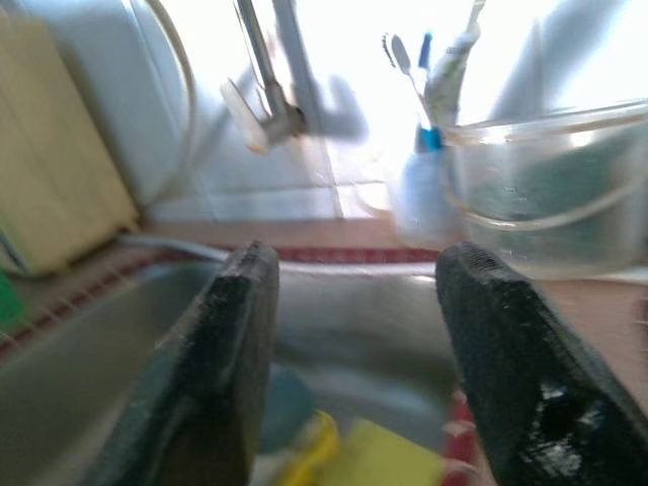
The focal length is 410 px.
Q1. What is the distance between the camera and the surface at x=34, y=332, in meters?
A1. 0.392

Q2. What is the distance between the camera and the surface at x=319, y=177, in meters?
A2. 0.430

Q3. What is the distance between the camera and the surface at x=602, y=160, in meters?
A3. 0.213

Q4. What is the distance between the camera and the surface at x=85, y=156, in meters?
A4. 0.501

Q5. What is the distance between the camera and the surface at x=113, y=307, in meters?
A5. 0.447

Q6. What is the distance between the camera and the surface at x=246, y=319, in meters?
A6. 0.066

